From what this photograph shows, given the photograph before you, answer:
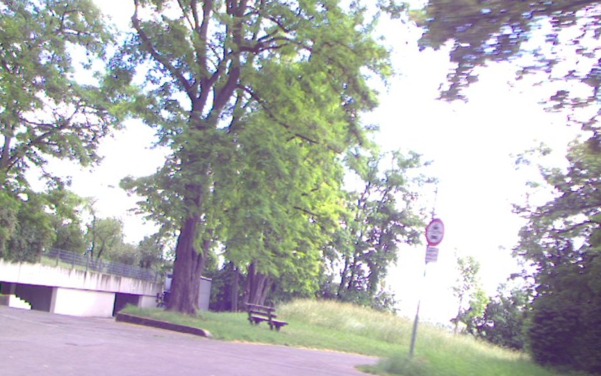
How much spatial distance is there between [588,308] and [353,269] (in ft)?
124

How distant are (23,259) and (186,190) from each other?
22364 millimetres

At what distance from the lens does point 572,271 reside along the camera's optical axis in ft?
70.2

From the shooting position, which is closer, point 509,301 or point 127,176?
point 127,176

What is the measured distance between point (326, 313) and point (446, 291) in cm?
1543

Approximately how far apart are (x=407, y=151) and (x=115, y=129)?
29.9 meters

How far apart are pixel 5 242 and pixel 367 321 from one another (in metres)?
18.0

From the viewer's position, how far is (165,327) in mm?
18841

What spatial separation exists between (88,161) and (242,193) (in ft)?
55.8

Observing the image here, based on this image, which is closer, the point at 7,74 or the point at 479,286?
the point at 7,74

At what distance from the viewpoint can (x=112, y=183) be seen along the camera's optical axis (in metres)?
30.2

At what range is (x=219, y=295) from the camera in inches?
2697

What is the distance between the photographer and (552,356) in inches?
798

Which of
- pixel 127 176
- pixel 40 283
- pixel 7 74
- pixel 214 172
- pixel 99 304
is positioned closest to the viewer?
pixel 7 74

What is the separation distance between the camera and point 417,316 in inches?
1665

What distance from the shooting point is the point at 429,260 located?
14.3m

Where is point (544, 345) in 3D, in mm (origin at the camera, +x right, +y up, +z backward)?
(7495, -4638, -20698)

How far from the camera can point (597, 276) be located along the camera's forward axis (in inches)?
789

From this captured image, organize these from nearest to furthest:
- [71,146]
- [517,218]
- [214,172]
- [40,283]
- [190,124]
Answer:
[214,172] < [190,124] < [517,218] < [71,146] < [40,283]

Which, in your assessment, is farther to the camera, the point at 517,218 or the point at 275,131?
the point at 517,218

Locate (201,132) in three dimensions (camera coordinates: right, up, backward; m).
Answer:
(-2.78, 1.46, -19.58)

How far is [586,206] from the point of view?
20.8 metres

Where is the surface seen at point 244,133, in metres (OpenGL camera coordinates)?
(-1.54, 1.44, -19.34)
